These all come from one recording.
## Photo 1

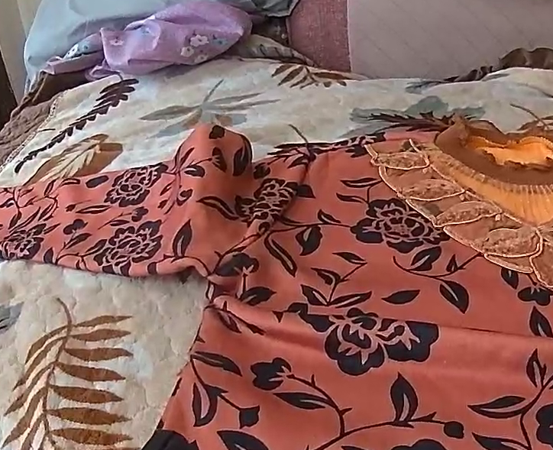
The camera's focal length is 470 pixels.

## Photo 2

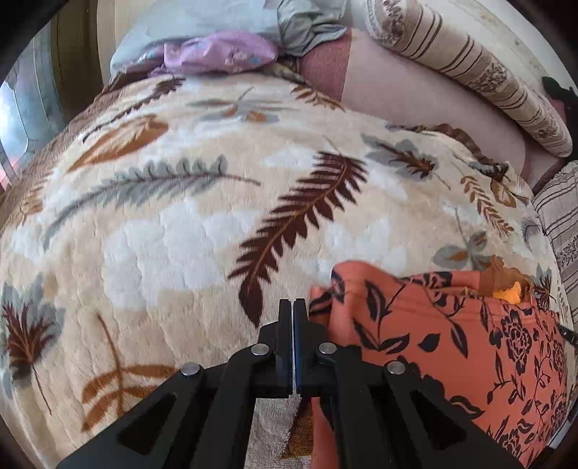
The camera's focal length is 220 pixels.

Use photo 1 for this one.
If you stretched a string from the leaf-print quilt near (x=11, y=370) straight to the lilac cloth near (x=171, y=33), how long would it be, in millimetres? 503
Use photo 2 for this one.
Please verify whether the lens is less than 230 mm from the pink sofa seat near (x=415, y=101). No
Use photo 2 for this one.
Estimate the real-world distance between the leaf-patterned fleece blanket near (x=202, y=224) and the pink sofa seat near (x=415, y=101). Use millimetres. 493
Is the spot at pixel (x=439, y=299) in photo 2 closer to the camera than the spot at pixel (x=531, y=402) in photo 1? Yes
